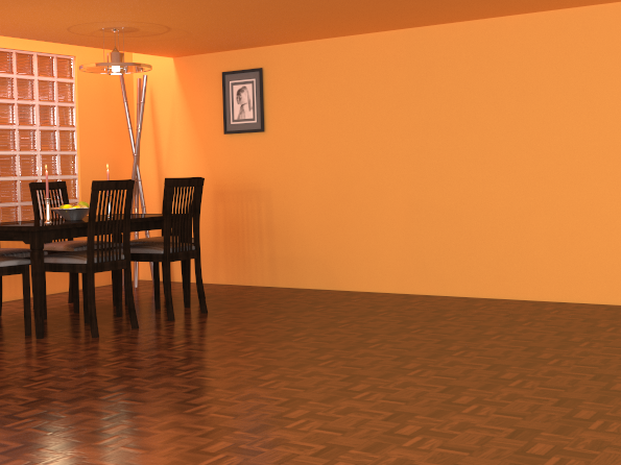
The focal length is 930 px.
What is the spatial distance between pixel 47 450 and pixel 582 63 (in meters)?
3.80

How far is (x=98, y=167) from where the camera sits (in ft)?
22.8

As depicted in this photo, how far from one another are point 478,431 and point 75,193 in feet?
15.0

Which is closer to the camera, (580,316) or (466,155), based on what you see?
(580,316)

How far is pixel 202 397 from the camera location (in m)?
3.41

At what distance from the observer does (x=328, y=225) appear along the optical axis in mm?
6331

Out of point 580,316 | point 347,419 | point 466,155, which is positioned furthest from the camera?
point 466,155

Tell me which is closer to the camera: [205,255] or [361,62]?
[361,62]

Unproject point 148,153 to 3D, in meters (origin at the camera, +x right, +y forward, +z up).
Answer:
(-1.26, 7.19, 0.62)

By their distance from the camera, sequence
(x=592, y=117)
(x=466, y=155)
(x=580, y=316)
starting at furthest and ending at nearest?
(x=466, y=155)
(x=592, y=117)
(x=580, y=316)

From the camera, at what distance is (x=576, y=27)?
5301 millimetres

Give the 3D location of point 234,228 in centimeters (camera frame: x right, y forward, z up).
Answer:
(-56, 678, 3)

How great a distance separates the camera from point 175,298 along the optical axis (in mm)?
6144

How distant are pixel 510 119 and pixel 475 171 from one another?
390 mm

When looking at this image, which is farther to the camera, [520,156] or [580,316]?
[520,156]

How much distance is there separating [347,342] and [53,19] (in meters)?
2.47

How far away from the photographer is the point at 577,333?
4472 millimetres

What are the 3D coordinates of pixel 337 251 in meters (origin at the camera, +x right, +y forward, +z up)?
(0.18, 6.31, -0.13)

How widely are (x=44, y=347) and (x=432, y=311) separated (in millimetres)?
2129

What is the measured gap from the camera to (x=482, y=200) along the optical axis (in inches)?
224

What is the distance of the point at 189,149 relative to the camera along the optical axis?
22.8 feet

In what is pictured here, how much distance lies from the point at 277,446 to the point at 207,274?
424 centimetres

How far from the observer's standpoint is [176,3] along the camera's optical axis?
4780 mm
